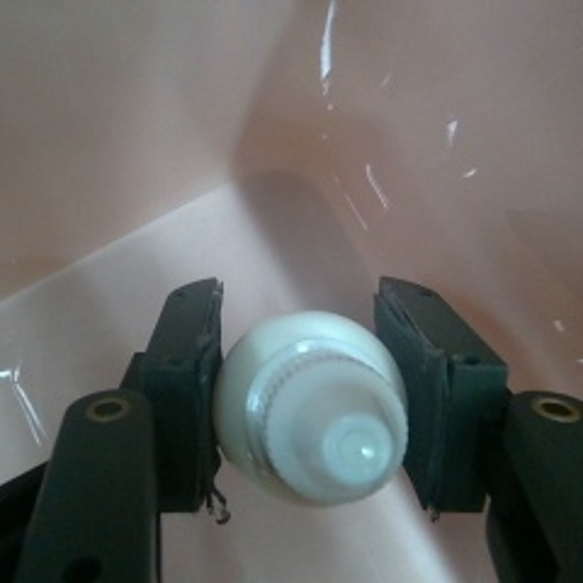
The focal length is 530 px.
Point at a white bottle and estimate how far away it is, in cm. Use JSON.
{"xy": [307, 406], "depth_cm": 7.3}
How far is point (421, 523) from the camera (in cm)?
14.7
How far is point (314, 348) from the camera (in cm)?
8.2
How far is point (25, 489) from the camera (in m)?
0.065
